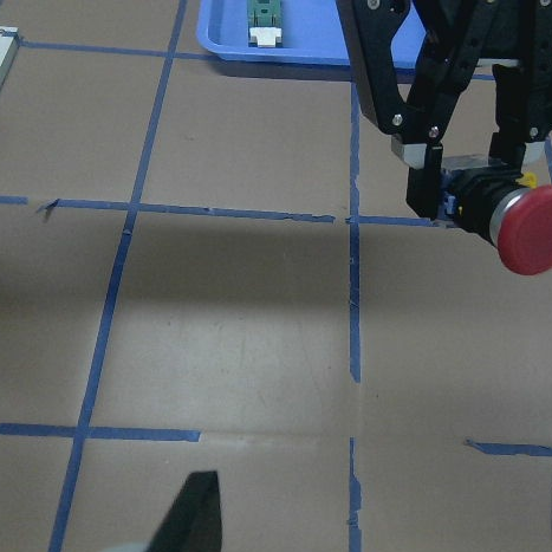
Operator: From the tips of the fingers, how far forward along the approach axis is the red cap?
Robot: around 12.5 centimeters
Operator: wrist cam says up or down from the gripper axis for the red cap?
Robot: up
